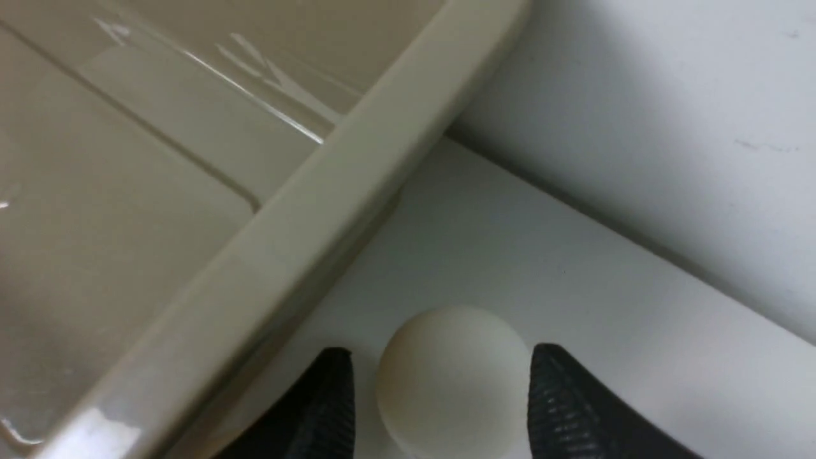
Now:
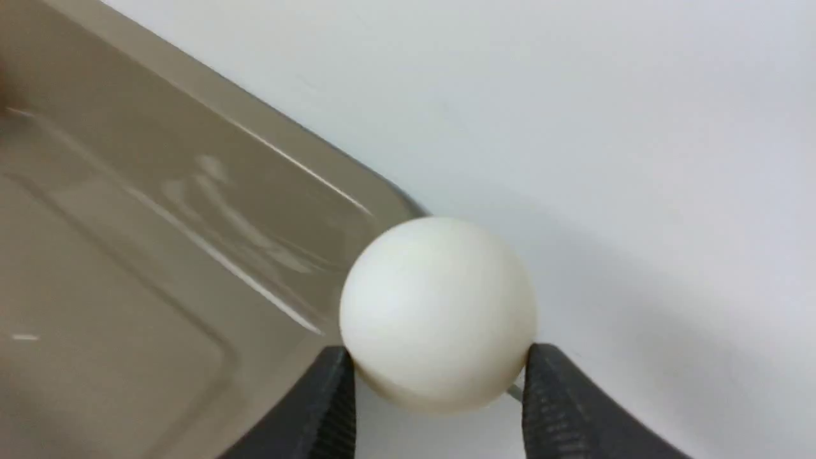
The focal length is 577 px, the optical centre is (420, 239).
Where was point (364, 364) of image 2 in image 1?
moved
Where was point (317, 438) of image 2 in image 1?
on the gripper
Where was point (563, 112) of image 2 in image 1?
out of view
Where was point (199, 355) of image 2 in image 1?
[179, 204]
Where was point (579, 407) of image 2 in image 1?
on the gripper
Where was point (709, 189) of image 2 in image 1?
out of view
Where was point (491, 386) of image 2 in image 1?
moved
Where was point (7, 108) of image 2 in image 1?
out of view
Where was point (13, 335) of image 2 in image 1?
out of view
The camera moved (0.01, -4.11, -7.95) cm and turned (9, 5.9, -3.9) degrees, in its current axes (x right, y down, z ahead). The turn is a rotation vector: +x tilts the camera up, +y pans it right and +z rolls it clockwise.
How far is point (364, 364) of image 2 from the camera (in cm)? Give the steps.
In image 1: it moved, so can't triangulate
Depth by eye ≈ 11.7 cm
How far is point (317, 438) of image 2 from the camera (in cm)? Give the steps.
In image 1: it moves with the camera, so can't triangulate
Depth by eye ≈ 8.4 cm
